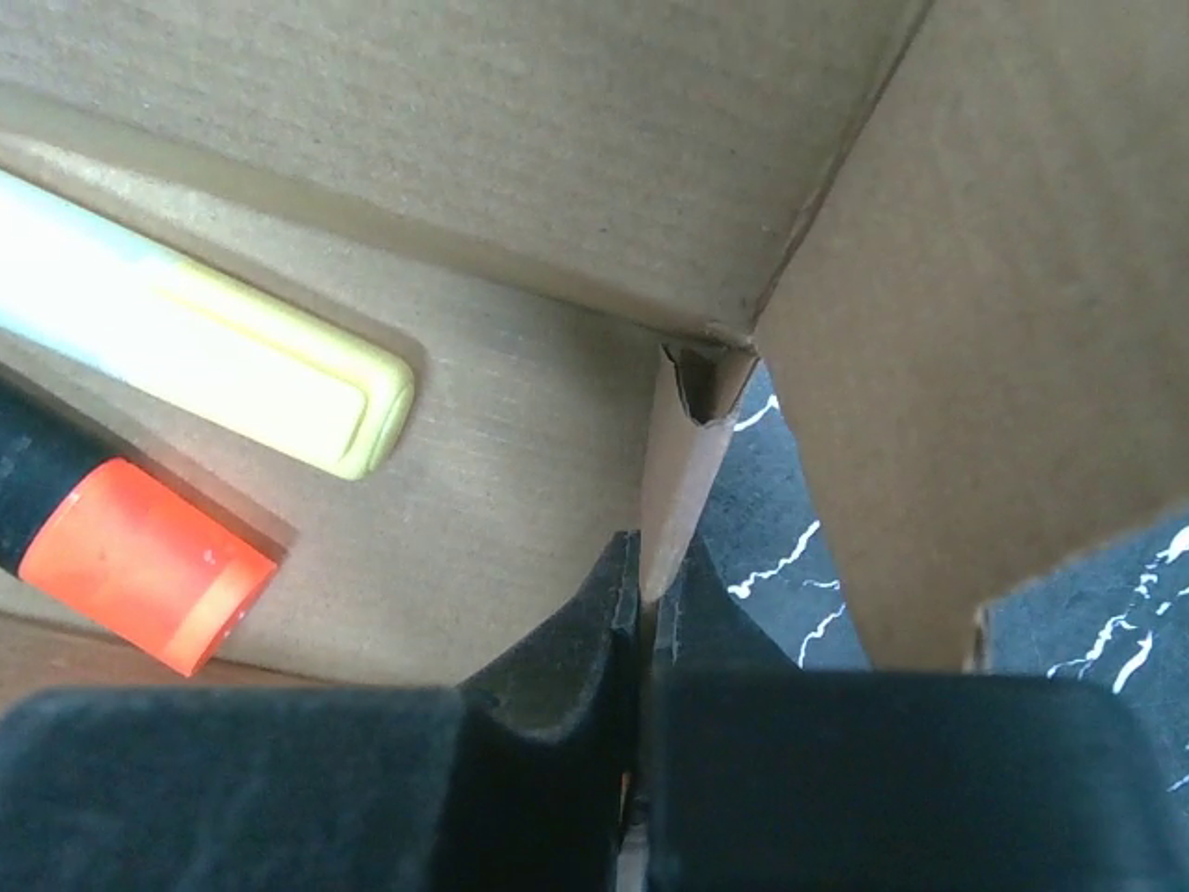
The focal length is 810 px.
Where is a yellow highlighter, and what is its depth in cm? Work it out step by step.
Position in the image: (34, 264)
Edges: (111, 376), (170, 250)
Apparent size = √((170 − 111)² + (376 − 250)²) = 139 px
Actual size ≈ 2.5 cm
Distance = focal length × actual size ÷ apparent size = 810 × 2.5 ÷ 139 = 14.6 cm
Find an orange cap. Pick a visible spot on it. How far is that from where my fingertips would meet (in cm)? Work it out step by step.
Where the fingertips would meet: at (657, 549), depth ≈ 14.9 cm
Orange cap: at (132, 556), depth ≈ 14.0 cm
Ahead = object depth − fingertip depth = 14.0 − 14.9 = -0.9 cm
Right of the fingertips ≈ -9.2 cm
Down from the fingertips ≈ 0.0 cm
Straight-line distance = √(ahead² + right² + down²) = √((-0.9)² + (-9.2)² + 0.0²) = 9.2 cm
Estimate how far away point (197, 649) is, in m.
0.14
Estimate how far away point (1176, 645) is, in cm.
17.7
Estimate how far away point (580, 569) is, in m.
0.16
